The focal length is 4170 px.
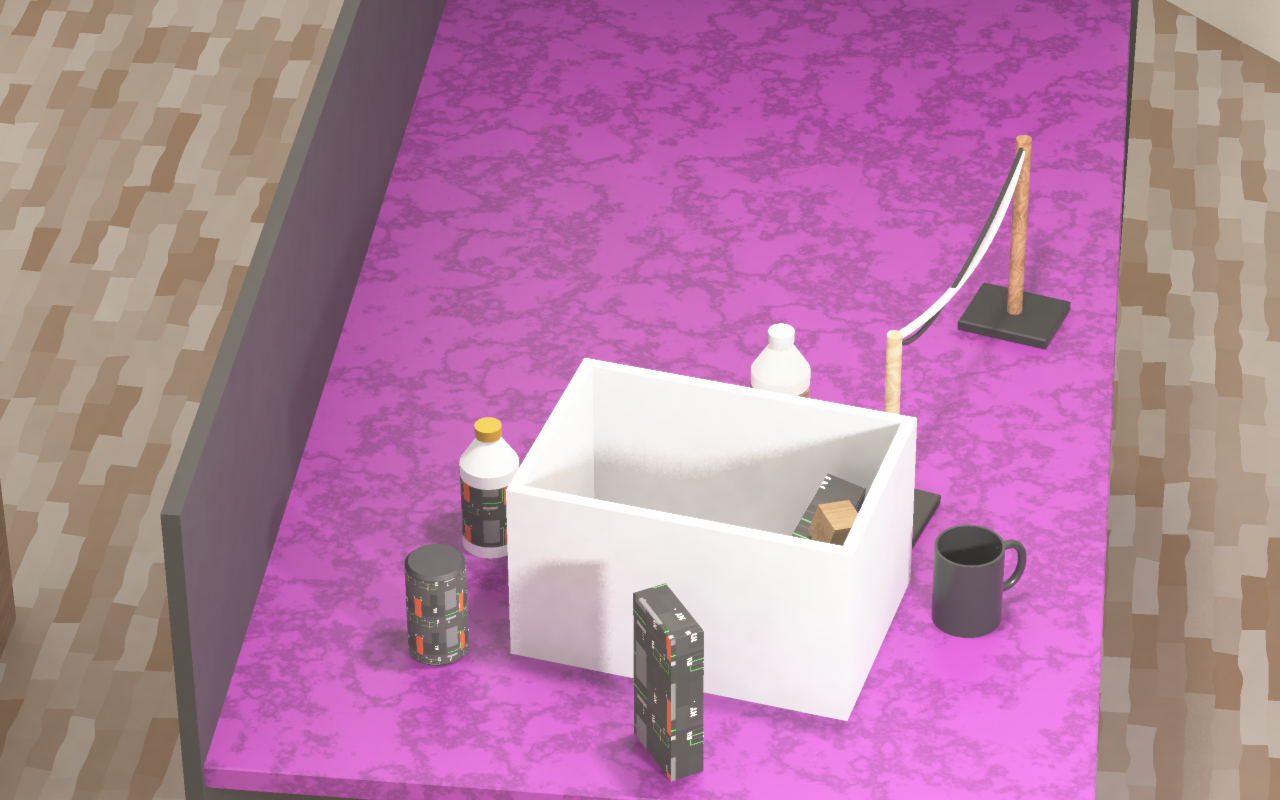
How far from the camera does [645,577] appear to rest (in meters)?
4.415

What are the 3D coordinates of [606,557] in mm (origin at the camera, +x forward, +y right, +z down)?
(4417, -36, 167)

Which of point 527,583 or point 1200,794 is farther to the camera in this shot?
point 1200,794

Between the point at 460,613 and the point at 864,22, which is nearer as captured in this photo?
the point at 460,613

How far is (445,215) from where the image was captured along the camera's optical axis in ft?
17.263

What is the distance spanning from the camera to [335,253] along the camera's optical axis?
4.971m

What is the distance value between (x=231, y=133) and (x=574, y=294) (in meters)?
2.025

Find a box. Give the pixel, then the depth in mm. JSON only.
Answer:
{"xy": [668, 681], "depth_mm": 4286}

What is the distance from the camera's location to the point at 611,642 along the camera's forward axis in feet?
14.700

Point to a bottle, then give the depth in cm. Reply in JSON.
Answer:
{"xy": [486, 490], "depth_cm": 462.1}

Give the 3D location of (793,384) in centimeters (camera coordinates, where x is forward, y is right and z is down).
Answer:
(474.0, 17.5, -1.8)

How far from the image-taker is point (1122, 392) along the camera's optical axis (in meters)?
6.381

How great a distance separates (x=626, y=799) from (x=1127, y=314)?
2415 mm

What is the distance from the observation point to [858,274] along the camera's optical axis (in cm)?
514.6

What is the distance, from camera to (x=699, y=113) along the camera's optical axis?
5462 millimetres

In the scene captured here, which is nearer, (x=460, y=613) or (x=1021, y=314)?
(x=460, y=613)

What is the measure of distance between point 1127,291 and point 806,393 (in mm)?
1942

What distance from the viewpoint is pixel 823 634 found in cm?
438.2

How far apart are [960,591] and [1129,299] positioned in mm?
2148
